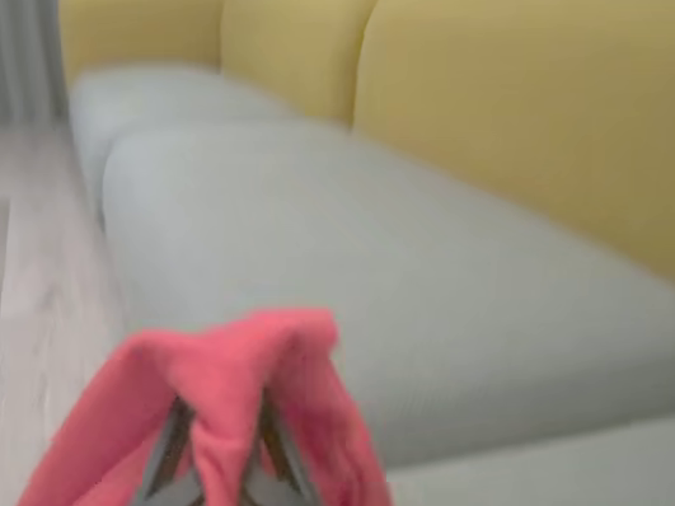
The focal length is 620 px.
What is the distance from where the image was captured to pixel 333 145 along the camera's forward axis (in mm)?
1307

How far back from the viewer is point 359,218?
86.5 centimetres

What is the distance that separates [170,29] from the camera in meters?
2.530

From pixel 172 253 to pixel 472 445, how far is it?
0.445 meters

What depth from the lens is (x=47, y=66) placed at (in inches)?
124.26

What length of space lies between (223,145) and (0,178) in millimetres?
1404

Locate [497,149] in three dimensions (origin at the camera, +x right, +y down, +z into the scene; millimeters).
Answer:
(259, -165, 1130)

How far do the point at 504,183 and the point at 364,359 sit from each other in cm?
63.3

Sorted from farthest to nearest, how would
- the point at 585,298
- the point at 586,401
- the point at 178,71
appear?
the point at 178,71 → the point at 585,298 → the point at 586,401

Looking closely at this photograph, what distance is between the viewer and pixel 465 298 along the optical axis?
2.195ft

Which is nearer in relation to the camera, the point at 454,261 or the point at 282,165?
the point at 454,261

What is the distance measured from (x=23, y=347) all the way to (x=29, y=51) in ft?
8.094

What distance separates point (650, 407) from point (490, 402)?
0.604 ft

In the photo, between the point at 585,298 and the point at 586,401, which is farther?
the point at 585,298

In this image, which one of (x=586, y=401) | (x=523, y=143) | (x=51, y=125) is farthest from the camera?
(x=51, y=125)

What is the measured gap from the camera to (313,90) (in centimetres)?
175.8

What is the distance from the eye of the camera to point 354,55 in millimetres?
1600

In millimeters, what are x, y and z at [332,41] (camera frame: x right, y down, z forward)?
(-21, -517, 1658)

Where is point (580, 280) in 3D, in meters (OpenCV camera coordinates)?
(0.269, 0.035, 0.757)

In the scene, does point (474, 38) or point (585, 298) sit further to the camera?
point (474, 38)

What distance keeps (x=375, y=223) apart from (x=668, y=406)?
38.8 centimetres

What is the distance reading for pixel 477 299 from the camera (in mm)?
667

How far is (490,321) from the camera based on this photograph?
2.087ft
